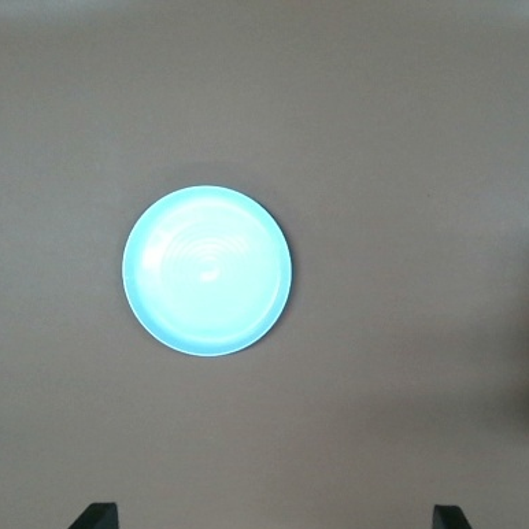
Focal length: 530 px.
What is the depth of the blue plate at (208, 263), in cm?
58.6
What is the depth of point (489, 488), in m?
0.624
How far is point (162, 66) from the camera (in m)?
0.580
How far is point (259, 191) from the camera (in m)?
0.592
